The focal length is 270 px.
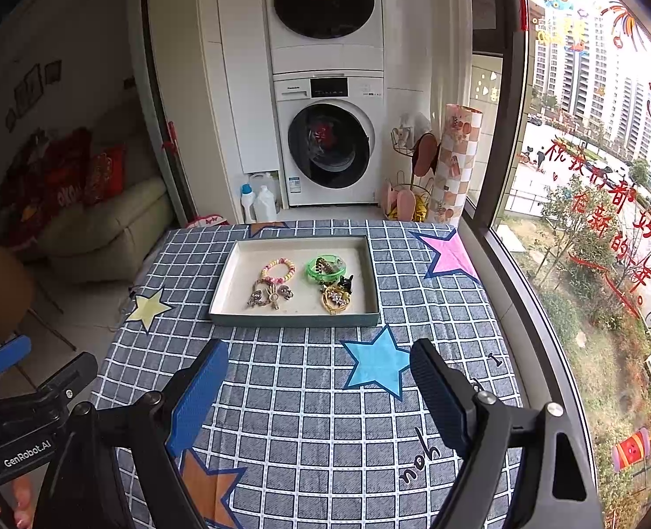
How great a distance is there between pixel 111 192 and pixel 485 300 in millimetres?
1915

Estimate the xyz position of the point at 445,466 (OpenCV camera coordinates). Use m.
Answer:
(0.166, 0.272, 0.262)

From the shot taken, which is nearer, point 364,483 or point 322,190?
point 364,483

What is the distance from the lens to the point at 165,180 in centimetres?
128.2

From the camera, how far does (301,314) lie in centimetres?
46.7

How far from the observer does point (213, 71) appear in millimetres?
987

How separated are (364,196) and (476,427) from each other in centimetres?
172.5

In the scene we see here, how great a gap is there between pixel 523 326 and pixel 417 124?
1.113m

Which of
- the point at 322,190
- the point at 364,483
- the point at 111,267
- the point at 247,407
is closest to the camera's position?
the point at 364,483

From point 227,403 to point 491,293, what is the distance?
1282 mm

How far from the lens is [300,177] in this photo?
1606 mm

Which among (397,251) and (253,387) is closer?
(253,387)

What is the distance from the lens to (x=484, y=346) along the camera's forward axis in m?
0.396

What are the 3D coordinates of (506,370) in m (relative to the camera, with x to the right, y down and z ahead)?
(0.309, 0.177, 0.355)

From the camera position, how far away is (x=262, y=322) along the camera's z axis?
44.1cm

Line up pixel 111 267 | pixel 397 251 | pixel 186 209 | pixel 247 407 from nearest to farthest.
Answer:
pixel 247 407 < pixel 397 251 < pixel 111 267 < pixel 186 209

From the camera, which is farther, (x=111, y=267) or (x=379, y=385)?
(x=111, y=267)

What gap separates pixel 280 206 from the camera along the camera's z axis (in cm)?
178.7

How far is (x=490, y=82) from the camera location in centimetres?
96.9

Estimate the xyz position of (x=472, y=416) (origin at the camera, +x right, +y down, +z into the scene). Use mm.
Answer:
(46, 47, 65)

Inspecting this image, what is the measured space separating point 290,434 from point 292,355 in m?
0.128

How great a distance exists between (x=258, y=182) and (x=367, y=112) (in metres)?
0.794

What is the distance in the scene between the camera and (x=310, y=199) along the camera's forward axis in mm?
1716
